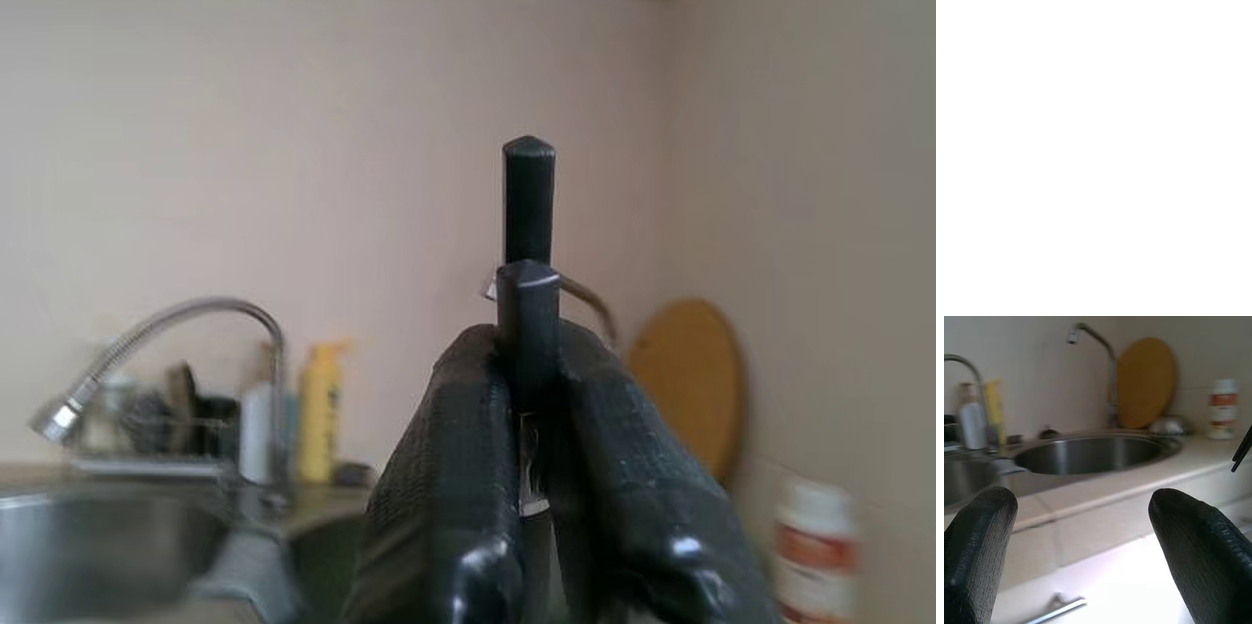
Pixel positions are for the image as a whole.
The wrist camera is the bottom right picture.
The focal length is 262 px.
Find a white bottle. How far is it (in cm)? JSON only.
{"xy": [1222, 409], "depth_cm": 58.8}
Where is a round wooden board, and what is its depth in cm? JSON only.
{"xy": [1145, 380], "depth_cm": 79.6}
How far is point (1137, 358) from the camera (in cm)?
80.9
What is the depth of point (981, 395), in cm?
68.7
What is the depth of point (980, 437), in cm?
70.5
